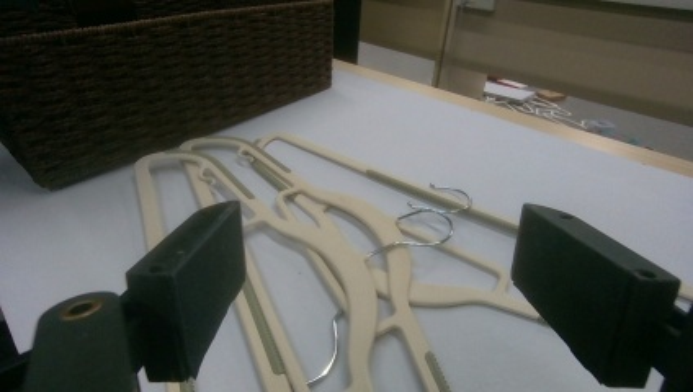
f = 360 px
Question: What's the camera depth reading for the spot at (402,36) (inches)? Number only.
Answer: 73.9

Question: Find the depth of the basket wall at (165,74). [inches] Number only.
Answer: 13.5

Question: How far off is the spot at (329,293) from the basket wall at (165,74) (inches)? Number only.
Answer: 10.5

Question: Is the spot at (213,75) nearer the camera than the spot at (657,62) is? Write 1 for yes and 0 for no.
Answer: 1

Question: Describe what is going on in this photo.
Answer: A few cream-coloured clothes hangers with metal hooks lie overlapping on a white surface, between the two dark jaws of a gripper. A dark brown woven basket stands behind them on the left. More clutter can be seen in the background at the upper right.

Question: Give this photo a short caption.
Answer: Gripper over a pile of cream hangers

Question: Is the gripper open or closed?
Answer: Open

